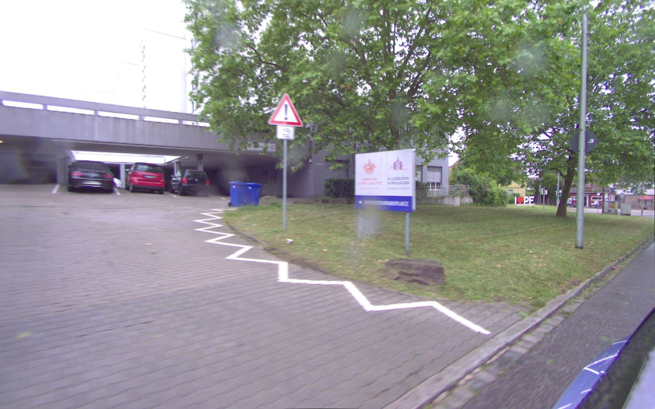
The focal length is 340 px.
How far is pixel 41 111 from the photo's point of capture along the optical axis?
16135 mm

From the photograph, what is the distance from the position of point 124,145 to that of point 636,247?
22.6m

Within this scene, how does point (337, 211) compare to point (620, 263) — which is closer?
point (620, 263)

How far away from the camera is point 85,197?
1423 cm

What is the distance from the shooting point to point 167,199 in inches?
634

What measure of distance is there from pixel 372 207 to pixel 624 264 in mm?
6177

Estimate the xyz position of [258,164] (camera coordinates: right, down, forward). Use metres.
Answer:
(-6.28, -3.39, 32.77)

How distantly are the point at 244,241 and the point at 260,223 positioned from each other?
1865 millimetres

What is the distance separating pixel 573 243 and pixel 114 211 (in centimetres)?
1381

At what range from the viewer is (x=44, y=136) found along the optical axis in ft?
53.3

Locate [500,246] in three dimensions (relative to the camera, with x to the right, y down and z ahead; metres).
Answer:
(4.47, 1.11, 8.51)

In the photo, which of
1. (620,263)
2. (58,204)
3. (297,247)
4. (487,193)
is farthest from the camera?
(487,193)

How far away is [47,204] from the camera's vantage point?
35.3ft

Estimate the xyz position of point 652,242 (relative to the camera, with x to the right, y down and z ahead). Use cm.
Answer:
(1273, 155, 1310)

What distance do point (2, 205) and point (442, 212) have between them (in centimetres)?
1613

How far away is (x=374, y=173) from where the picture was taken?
7.33 metres

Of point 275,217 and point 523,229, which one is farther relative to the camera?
point 523,229

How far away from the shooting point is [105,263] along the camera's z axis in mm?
5280

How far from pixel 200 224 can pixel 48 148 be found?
22.4m

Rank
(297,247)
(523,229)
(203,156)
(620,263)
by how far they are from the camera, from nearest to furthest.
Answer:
(297,247)
(620,263)
(523,229)
(203,156)

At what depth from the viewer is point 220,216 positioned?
35.6 feet

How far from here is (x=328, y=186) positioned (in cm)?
2282
